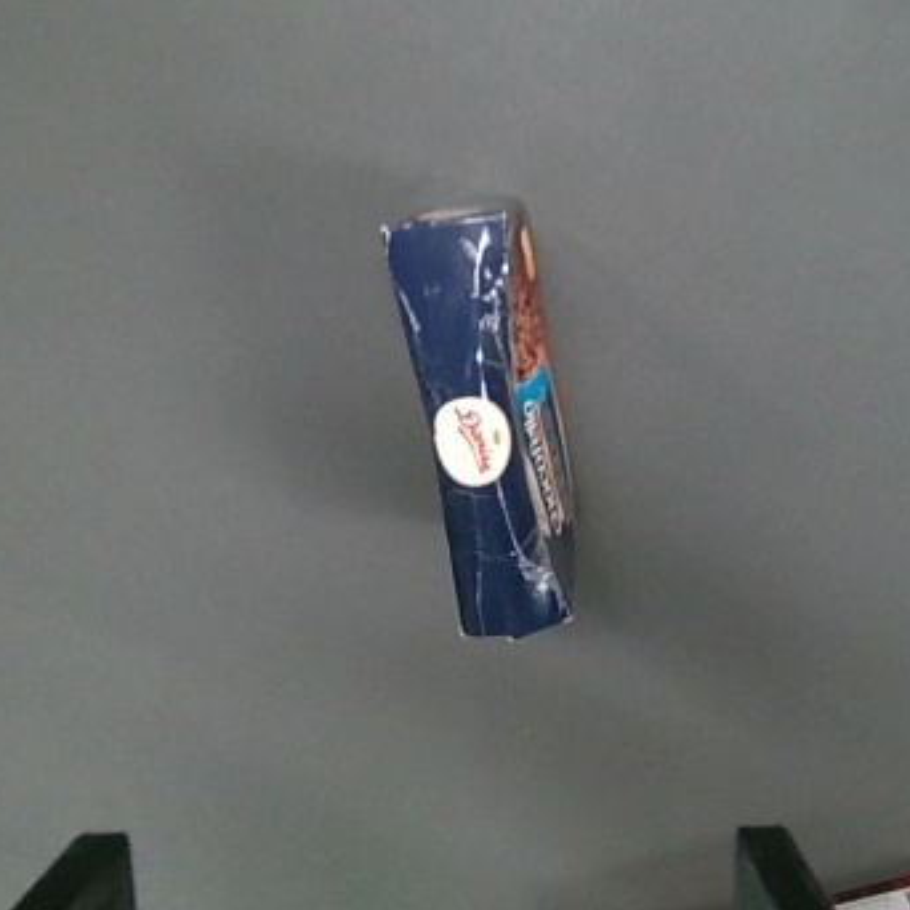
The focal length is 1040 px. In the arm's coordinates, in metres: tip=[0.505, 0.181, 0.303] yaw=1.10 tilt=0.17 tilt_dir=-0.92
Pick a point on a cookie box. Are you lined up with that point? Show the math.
Cookie box: pixel (490, 419)
Spot straight below the gripper: (505, 479)
Offset right in the image ≈ -0.004 m
Offset up in the image ≈ 0.021 m
Image right, in the arm's axes = (cos(yaw), sin(yaw)) = (cos(1.10), sin(1.10)) = (0.454, 0.891)
Image up, in the arm's axes = (-sin(yaw), cos(yaw)) = (-0.891, 0.454)
Move = offset right × image right + offset up × image up = -0.004 × (0.454, 0.891) + 0.021 × (-0.891, 0.454) = (-0.021, 0.006) m
Goal = tip + move = (0.505, 0.181) + (-0.021, 0.006) = (0.484, 0.187) m
Distance to move = √((-0.021)² + 0.006²) = 0.022 m
Lined up (within 0.02 m)? 0.022 ≥ 0.02, so no
